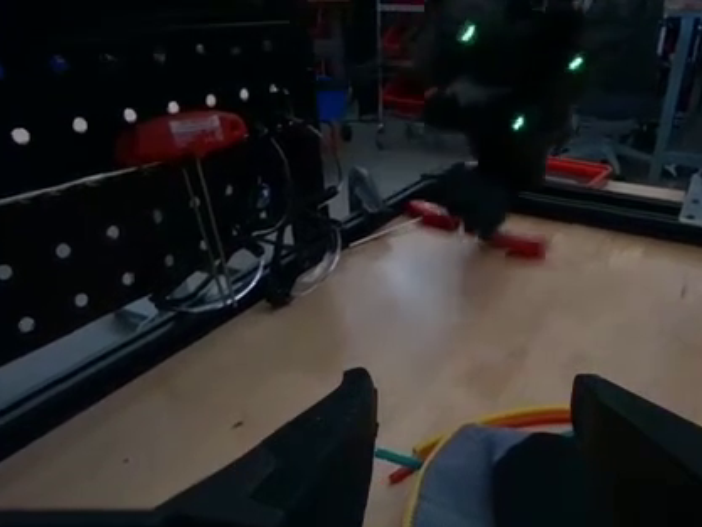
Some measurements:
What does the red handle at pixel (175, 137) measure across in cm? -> 2.5 centimetres
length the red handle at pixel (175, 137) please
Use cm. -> 7.8 centimetres
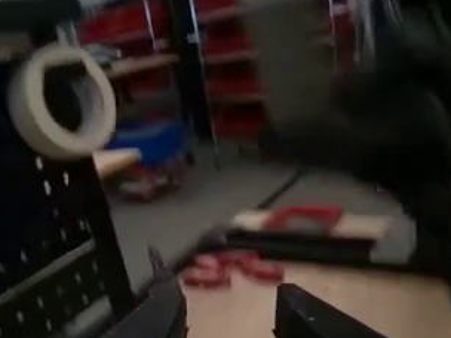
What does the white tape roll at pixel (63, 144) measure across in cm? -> 11.9 centimetres
